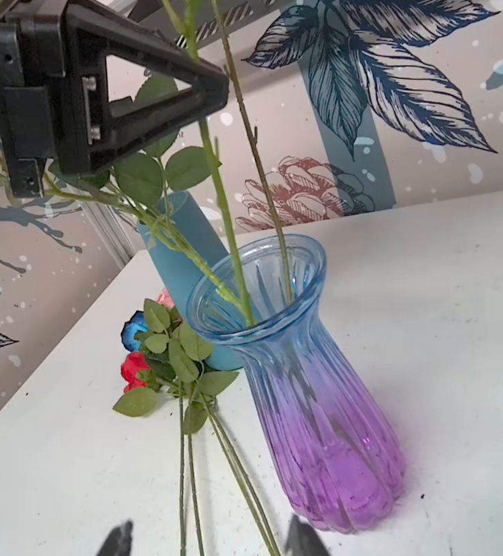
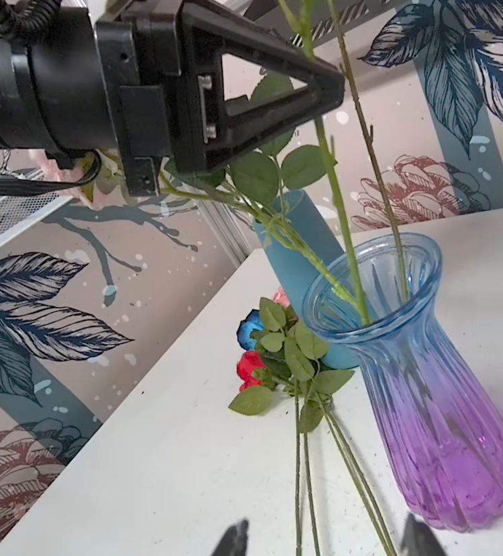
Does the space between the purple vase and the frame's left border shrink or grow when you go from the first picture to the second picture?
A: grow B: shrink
A
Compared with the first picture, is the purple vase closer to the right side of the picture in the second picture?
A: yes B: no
A
